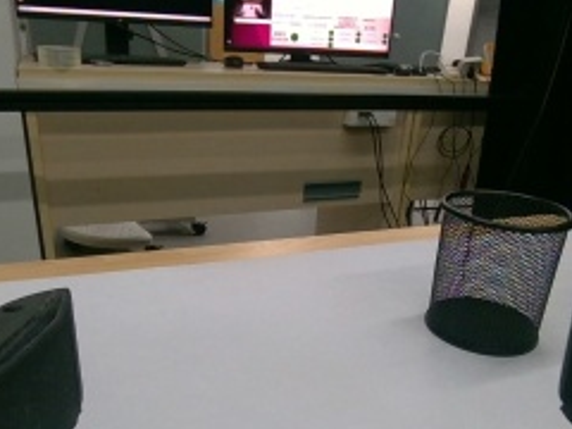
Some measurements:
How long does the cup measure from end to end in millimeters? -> 128
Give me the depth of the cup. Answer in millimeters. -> 344
